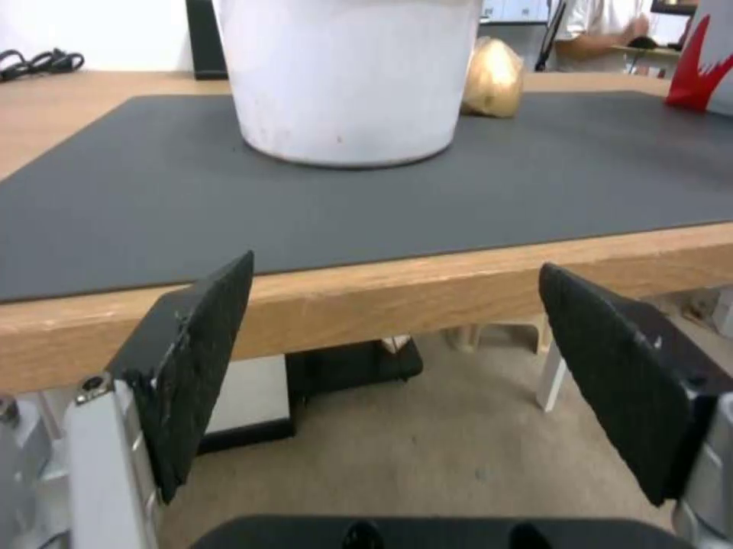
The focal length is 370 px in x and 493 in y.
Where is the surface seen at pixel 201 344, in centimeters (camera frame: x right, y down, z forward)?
(-4.2, 1.3, 9.4)

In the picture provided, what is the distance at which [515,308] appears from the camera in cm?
19.3

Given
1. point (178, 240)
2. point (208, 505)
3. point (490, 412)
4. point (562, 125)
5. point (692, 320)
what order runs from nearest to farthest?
point (178, 240), point (562, 125), point (208, 505), point (490, 412), point (692, 320)

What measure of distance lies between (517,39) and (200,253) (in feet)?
11.073

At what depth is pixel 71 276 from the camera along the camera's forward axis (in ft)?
0.556

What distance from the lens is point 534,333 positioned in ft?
4.889

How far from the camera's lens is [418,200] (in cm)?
24.5

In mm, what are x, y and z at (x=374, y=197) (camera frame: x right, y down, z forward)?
(5, -40, 247)

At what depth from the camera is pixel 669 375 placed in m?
0.079

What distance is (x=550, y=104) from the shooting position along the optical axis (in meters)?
0.521

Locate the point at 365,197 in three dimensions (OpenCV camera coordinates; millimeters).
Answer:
(-1, -40, 247)

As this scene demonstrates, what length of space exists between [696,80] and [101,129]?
2.364 feet

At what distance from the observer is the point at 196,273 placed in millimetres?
175

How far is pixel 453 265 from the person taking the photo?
7.45 inches

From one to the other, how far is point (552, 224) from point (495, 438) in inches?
39.73

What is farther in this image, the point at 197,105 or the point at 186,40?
the point at 186,40

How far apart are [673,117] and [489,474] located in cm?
79.9

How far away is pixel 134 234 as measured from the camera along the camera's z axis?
0.655ft

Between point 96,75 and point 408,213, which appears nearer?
point 408,213

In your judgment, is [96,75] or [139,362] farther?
[96,75]

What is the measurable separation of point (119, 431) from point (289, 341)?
0.344ft

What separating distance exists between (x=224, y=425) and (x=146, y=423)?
108.6 centimetres

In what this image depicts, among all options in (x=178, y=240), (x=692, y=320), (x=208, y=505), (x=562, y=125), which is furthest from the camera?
(x=692, y=320)
